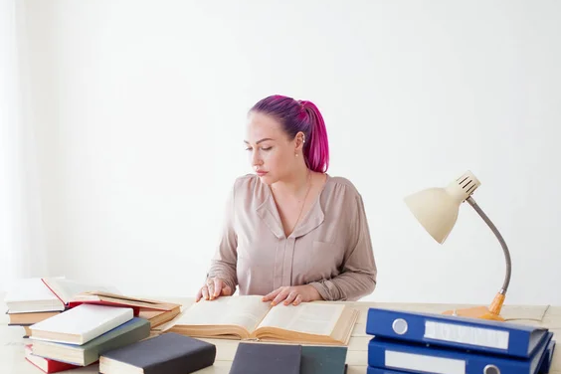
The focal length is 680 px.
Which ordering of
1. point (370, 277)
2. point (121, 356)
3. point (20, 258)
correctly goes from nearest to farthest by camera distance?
point (121, 356) < point (370, 277) < point (20, 258)

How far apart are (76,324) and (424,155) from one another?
2866 mm

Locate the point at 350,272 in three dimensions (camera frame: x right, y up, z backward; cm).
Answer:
(25, -31, -246)

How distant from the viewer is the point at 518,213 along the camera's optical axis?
4031mm

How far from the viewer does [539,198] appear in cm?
402

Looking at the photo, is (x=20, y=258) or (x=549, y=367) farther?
(x=20, y=258)

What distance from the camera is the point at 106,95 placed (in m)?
4.30

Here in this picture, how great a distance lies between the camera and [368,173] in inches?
163

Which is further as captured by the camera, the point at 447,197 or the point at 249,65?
the point at 249,65

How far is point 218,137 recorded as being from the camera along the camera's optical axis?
4251 mm

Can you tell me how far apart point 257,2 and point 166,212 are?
4.65ft

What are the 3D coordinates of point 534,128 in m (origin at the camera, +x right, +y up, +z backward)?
(1.49, 0.34, -4.00)

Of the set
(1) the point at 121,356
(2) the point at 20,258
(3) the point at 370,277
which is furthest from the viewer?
(2) the point at 20,258

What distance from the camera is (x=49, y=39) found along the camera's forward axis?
14.0ft

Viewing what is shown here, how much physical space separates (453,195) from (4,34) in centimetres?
300

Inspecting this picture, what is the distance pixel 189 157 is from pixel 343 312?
8.31 feet

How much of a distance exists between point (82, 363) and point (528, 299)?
3212 mm

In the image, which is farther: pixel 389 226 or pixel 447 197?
pixel 389 226

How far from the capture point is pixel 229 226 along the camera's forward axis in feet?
8.35

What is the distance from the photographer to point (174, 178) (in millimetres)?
4307

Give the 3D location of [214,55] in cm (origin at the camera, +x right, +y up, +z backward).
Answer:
(-41, 81, -422)

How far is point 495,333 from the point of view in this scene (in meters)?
1.28

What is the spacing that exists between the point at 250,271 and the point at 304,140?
51cm
